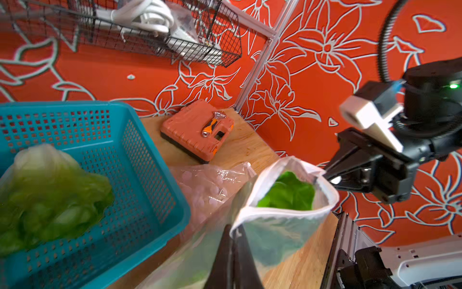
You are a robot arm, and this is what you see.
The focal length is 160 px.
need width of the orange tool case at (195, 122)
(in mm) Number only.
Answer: 192
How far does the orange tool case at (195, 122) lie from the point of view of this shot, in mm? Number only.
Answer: 591
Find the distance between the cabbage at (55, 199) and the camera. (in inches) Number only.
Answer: 9.6
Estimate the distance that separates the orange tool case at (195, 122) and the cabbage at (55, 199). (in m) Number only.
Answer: 0.396
